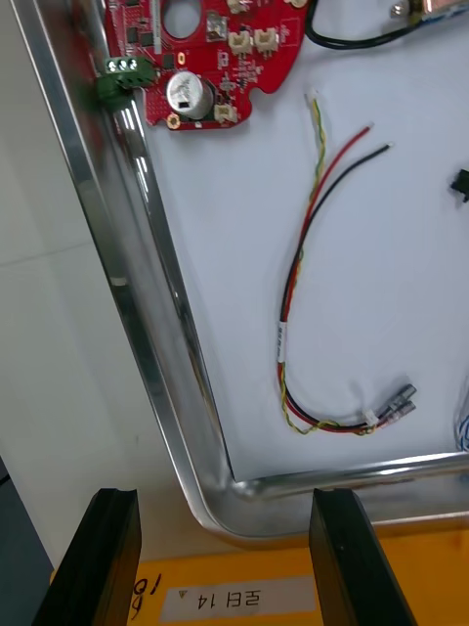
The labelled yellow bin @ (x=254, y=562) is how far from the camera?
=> about 0.247 meters
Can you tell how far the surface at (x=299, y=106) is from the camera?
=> about 0.173 meters
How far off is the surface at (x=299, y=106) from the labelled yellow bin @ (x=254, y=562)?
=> about 0.266 meters
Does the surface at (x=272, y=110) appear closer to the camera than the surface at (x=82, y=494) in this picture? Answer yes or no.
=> yes
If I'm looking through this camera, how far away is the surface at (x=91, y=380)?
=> about 0.234 meters
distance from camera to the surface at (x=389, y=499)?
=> about 0.211 meters
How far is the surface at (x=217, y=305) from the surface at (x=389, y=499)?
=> about 0.143 meters
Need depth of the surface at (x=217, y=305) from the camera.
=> about 0.206 meters
